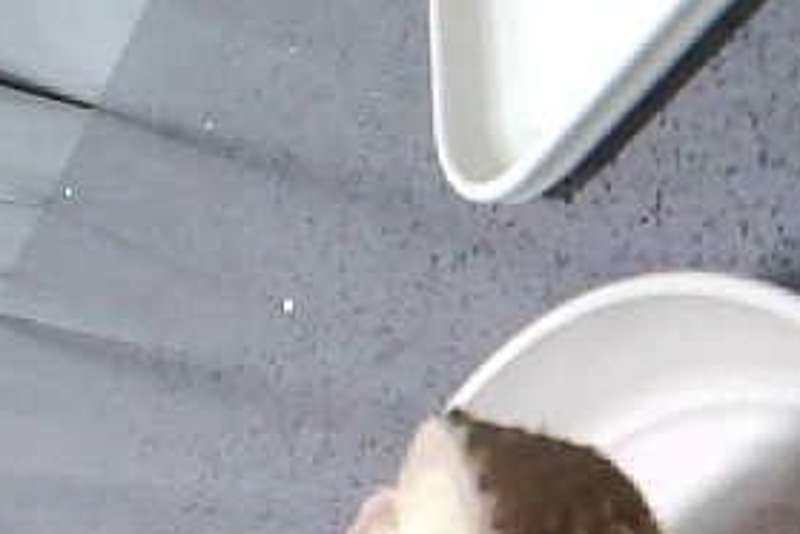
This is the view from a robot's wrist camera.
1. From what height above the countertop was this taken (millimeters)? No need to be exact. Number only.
132
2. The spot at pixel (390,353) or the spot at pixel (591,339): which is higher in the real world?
spot at pixel (591,339)
